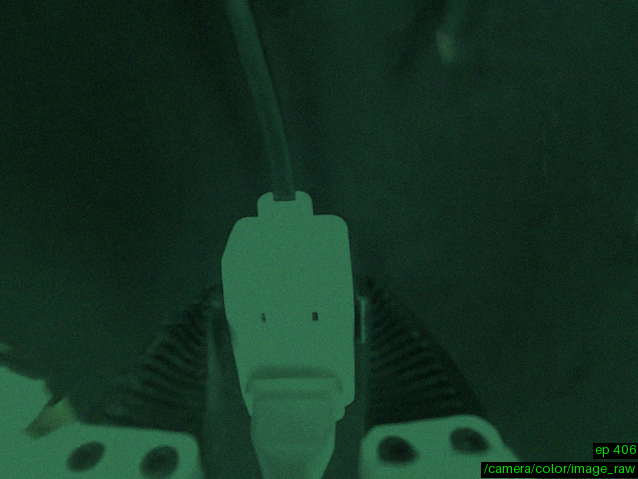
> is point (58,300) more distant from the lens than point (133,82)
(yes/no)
Yes
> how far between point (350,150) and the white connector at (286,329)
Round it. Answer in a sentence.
I get 5 centimetres.
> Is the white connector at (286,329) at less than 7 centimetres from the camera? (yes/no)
No
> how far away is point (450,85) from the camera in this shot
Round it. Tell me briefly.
About 12 centimetres from the camera.
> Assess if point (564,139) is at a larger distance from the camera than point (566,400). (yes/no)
No
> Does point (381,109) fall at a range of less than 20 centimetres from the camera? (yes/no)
Yes
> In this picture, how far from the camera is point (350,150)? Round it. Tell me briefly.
Estimated at 13 centimetres.
